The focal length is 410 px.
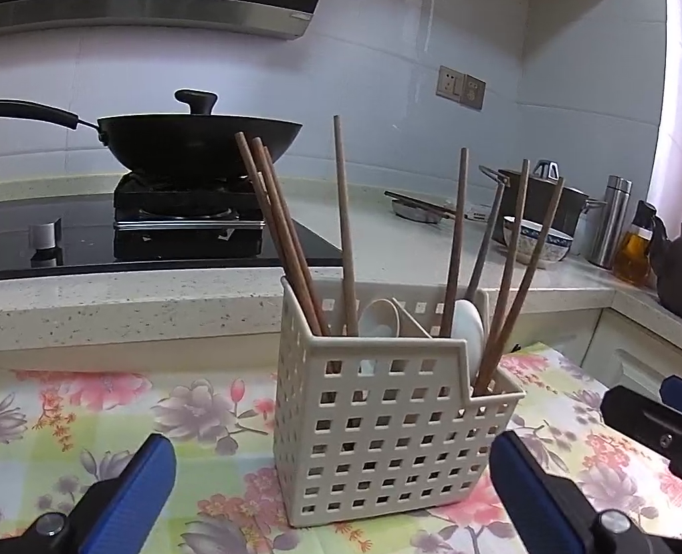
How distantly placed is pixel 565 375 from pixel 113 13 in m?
0.988

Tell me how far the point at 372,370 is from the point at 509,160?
1226 mm

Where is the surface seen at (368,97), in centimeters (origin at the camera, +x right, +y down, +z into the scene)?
(6.9, -45.3, 96.8)

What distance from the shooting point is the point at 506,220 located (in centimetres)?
68.3

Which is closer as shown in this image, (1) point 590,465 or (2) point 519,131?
(1) point 590,465

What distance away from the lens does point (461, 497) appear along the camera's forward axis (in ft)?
0.882

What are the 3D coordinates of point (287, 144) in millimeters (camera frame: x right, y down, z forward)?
(-77, -197, 582)

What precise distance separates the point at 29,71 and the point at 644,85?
1.410 meters

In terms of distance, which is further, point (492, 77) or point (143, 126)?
point (492, 77)

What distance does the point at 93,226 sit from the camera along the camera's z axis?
489 mm

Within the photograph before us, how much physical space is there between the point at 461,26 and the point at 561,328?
34.63 inches

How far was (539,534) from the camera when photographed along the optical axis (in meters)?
0.074

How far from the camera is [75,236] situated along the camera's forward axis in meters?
0.436

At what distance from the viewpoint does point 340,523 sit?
245 mm

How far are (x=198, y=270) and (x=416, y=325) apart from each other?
237 mm

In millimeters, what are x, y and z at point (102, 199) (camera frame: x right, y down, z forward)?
(-431, -153, 657)

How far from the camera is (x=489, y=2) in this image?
99.7 centimetres

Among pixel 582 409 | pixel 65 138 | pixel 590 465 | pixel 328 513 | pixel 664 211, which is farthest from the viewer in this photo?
pixel 664 211

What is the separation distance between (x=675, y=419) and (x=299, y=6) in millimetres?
871

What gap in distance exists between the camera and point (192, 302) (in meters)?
0.329

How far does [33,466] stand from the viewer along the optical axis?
0.224m

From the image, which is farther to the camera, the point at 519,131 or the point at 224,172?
the point at 519,131

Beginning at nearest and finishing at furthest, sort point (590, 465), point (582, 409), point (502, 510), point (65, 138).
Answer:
point (502, 510) < point (590, 465) < point (582, 409) < point (65, 138)
